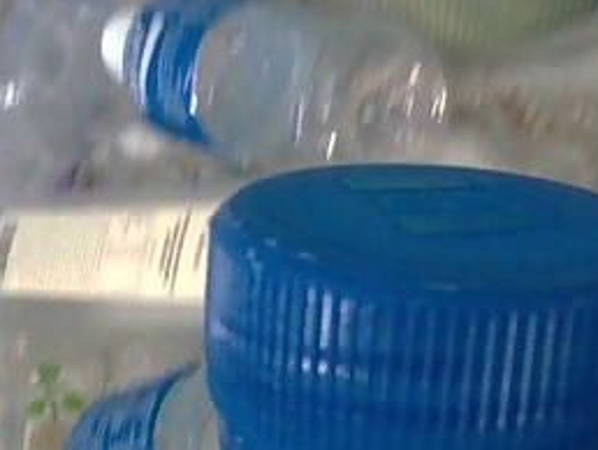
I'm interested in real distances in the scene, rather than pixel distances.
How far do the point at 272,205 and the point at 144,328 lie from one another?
24.7 cm

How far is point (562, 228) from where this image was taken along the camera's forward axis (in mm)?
76

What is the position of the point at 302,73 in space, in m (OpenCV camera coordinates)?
(0.002, -0.049, 0.307)

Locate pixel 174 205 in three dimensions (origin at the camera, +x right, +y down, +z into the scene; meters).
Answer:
(-0.042, -0.006, 0.318)

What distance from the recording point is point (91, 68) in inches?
19.09

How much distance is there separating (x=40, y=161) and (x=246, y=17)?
19.2 centimetres

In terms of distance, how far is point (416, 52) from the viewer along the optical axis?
12.11 inches

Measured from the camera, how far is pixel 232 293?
0.07 m

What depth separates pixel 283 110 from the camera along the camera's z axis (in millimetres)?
305

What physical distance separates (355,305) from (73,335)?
1.002 ft

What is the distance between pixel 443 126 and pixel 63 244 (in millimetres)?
147

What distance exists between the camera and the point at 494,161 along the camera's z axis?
312mm

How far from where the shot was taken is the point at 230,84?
0.32 meters

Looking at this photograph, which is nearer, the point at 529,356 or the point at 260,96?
the point at 529,356

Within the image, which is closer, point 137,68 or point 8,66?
point 137,68

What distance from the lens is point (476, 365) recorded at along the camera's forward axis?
6.3 centimetres

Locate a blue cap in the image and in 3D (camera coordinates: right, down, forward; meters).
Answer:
(439,351), at (0.010, 0.009, 0.063)
